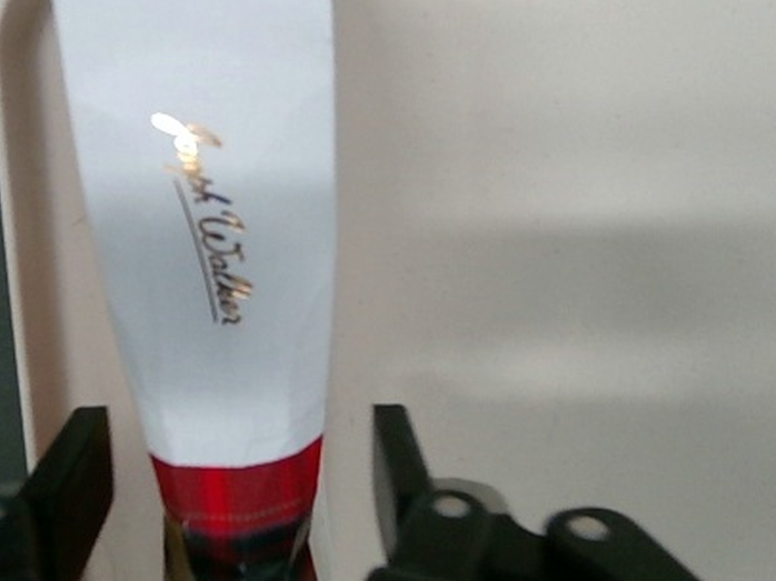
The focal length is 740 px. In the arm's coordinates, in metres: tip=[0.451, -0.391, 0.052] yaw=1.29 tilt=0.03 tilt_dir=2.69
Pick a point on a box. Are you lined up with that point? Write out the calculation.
Box: at (199, 200)
Where the gripper would land: (233, 427)
Gap right in the picture ≈ -0.001 m
Gap up in the picture ≈ 0.057 m
Picture right, in the arm's axes = (cos(yaw), sin(yaw)) = (cos(1.29), sin(1.29)) = (0.277, 0.961)
Picture up, in the arm's axes = (-sin(yaw), cos(yaw)) = (-0.961, 0.277)
Move = gap right · picture right + gap up · picture up = -0.001 · (0.277, 0.961) + 0.057 · (-0.961, 0.277) = (-0.055, 0.015) m
Goal = tip + move = (0.451, -0.391) + (-0.055, 0.015) = (0.396, -0.376) m
Length of the move = √((-0.055)² + 0.015²) = 0.057 m
Lined up (within 0.02 m)? 0.057 ≥ 0.02, so no
